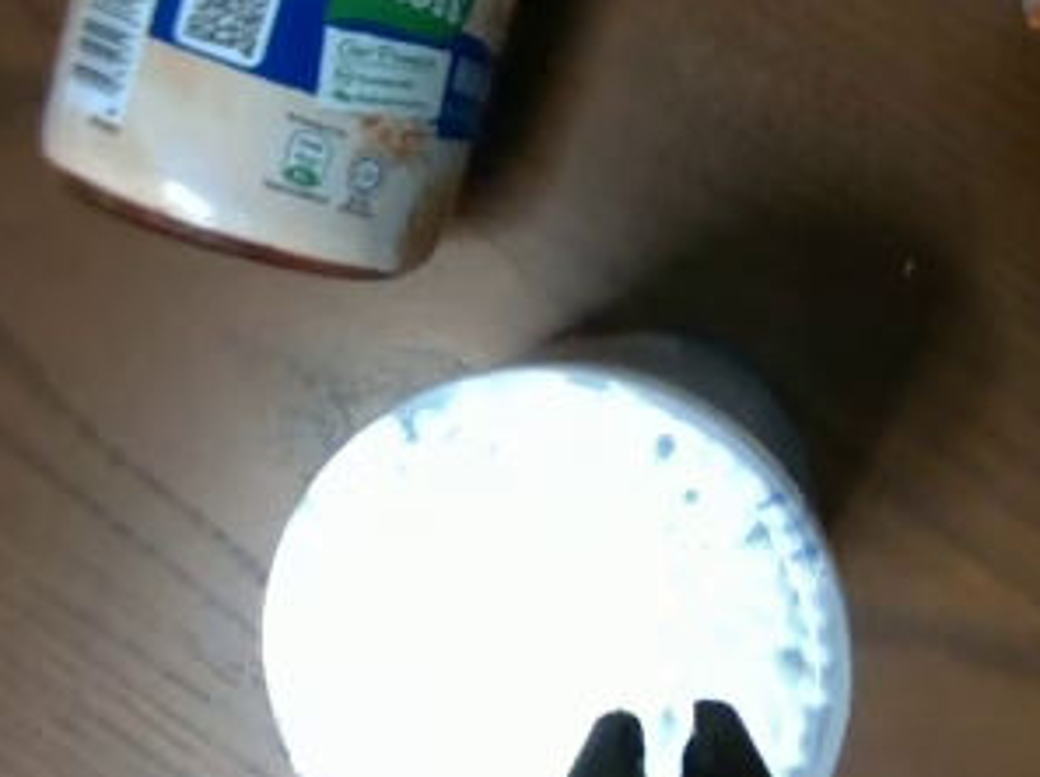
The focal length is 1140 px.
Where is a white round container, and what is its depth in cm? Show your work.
Pixel: (555, 568)
Opposite edges: (263, 621), (847, 653)
Size in pixels = √((847 − 263)² + (653 − 621)²) = 585 px
True size ≈ 7.3 cm
Depth = focal length × true size / size in pixels = 1140 × 7.3 / 585 = 14.2 cm
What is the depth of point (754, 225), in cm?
22.1
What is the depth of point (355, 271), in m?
0.18
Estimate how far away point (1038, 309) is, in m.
0.22
